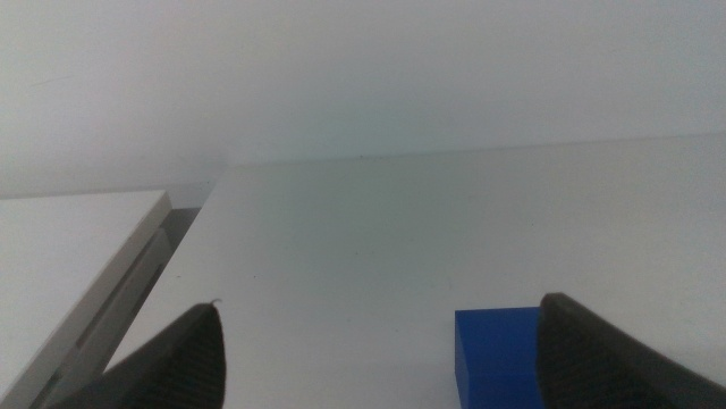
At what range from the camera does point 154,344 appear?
9.6 cm

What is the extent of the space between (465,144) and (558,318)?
1.749 ft

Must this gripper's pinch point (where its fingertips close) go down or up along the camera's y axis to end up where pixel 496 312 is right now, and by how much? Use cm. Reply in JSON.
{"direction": "down", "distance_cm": 3.2}

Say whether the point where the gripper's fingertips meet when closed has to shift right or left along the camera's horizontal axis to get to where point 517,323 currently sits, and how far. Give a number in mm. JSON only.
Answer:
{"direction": "right", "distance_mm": 84}

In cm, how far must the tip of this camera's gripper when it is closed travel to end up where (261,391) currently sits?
23.7

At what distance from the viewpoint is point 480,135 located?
2.022 ft

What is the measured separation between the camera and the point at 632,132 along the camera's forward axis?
0.61 meters

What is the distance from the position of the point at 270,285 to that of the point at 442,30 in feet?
1.08

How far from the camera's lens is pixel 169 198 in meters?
0.67

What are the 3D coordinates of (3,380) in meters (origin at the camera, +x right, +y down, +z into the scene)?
(-0.245, 0.120, 0.351)

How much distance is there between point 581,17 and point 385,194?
10.98 inches

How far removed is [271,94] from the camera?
0.60 m

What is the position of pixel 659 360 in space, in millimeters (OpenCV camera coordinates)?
(49, 26, 85)

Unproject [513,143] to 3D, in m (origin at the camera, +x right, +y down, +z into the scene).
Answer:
(0.182, -0.073, 0.620)

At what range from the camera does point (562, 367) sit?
0.10 m

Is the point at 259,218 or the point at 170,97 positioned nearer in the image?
the point at 259,218

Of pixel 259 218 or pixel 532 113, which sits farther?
pixel 532 113

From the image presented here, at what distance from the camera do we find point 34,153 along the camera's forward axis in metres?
0.64

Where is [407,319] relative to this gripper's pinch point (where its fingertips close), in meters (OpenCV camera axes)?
(0.029, 0.053, 0.256)

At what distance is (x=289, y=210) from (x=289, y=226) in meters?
0.03

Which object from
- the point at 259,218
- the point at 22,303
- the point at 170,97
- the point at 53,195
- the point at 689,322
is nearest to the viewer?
the point at 689,322

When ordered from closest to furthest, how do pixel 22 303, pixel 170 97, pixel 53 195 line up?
pixel 22 303 → pixel 170 97 → pixel 53 195

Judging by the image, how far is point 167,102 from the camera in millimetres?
608

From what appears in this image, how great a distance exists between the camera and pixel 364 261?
0.44m

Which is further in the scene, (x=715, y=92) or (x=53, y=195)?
(x=53, y=195)

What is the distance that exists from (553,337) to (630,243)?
37.5 cm

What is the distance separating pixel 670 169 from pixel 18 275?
64.7 cm
